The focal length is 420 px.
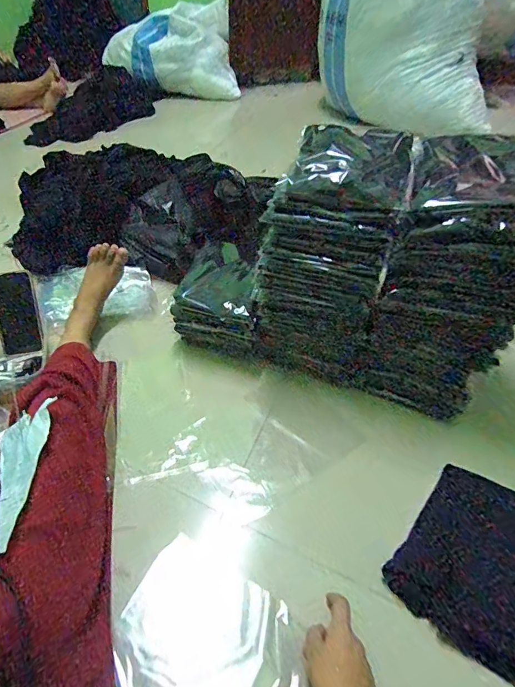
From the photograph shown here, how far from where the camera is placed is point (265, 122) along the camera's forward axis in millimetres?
2111

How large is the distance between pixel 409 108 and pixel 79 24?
1.821 metres

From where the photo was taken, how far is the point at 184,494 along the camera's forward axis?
647 mm

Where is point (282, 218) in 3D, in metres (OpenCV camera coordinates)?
(0.032, -0.182, 0.593)

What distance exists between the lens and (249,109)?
6.790 feet

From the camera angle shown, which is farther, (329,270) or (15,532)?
(329,270)

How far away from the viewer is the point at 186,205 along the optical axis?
0.926 metres

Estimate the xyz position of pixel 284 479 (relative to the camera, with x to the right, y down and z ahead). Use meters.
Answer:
(0.033, 0.196, 0.672)

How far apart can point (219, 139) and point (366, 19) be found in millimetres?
944

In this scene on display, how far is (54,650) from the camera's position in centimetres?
43.3

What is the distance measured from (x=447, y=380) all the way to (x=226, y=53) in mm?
1850

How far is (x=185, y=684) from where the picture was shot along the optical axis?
20.09 inches

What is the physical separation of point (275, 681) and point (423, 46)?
5.638 feet

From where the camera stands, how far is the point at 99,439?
0.677 meters

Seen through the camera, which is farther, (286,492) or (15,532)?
(286,492)

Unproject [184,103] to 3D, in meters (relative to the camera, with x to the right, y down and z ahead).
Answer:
(-0.388, -1.280, 2.049)

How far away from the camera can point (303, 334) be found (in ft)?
2.432

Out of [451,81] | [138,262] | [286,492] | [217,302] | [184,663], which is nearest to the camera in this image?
[184,663]

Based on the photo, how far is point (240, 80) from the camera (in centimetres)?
204.3

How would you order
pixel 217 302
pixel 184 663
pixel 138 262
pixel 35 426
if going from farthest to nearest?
pixel 138 262, pixel 217 302, pixel 35 426, pixel 184 663

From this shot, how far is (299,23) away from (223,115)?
1.819 feet

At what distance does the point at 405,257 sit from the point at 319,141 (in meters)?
0.209

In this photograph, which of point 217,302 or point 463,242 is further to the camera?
point 217,302
